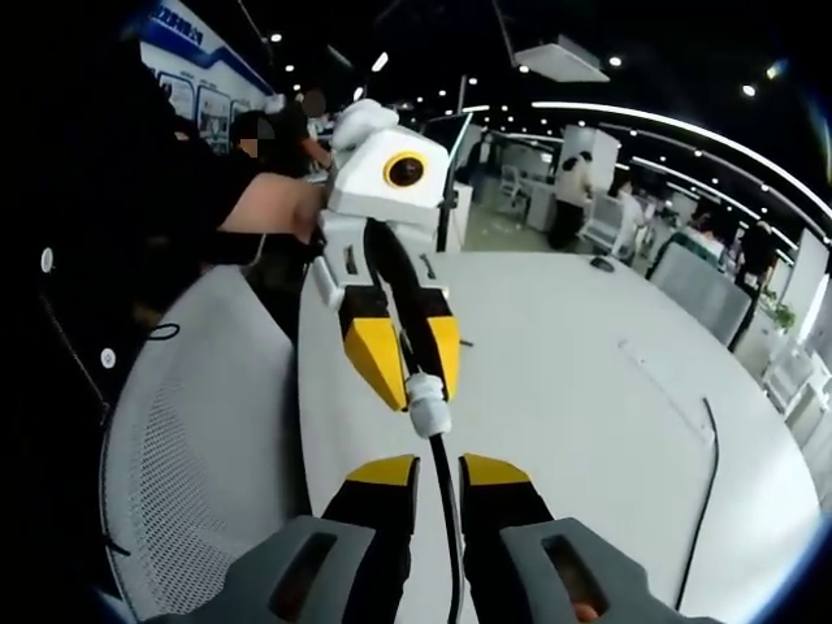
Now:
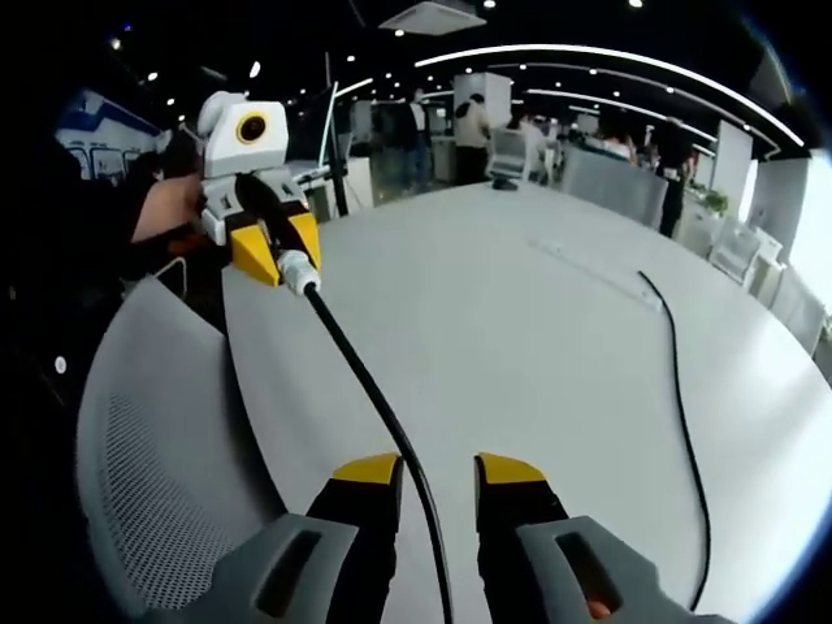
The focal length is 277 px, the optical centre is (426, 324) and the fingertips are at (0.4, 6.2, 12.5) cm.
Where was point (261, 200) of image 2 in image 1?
[396, 277]
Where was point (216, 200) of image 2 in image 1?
[338, 250]
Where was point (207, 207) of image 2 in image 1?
[324, 256]
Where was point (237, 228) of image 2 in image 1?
[361, 315]
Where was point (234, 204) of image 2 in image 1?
[361, 270]
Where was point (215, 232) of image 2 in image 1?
[329, 298]
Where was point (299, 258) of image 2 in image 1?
[434, 389]
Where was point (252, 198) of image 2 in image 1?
[386, 269]
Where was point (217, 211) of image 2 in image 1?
[337, 270]
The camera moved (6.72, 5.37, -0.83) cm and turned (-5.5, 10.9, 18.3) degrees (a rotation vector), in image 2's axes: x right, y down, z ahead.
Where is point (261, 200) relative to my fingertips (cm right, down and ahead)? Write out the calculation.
In image 1: (396, 277)
Lens distortion: too large to triangulate
Estimated depth ≈ 17.4 cm
Right of the camera ≈ -12.9 cm
Down from the camera ≈ -9.7 cm
From the fingertips = (right, down, depth) - fingertips = (-12.9, -9.7, 17.4) - (0.4, 6.2, 12.5) = (-13.3, -15.9, 4.9) cm
Between the fingers? no
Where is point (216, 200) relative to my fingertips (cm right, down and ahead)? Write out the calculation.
In image 1: (338, 250)
Lens distortion: too large to triangulate
Estimated depth ≈ 14.6 cm
Right of the camera ≈ -15.6 cm
Down from the camera ≈ -9.2 cm
From the fingertips = (right, down, depth) - fingertips = (-15.6, -9.2, 14.6) - (0.4, 6.2, 12.5) = (-16.0, -15.4, 2.1) cm
Between the fingers? no
